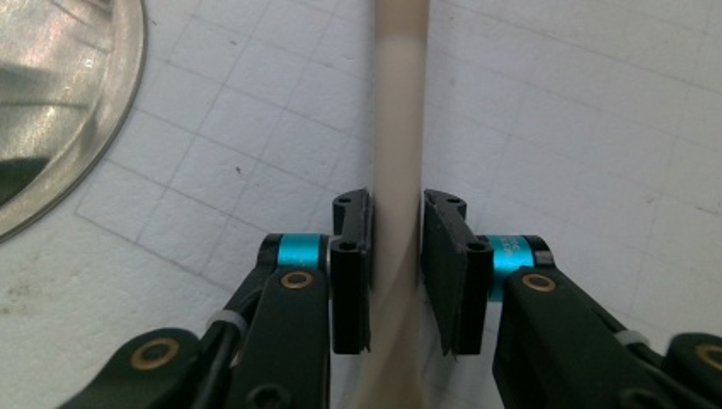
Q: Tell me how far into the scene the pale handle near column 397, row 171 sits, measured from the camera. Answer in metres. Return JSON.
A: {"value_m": 0.091}
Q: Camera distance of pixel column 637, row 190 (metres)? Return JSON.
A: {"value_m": 0.112}
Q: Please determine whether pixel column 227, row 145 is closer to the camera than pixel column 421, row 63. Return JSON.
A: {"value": false}
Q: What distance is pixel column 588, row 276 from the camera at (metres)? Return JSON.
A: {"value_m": 0.107}
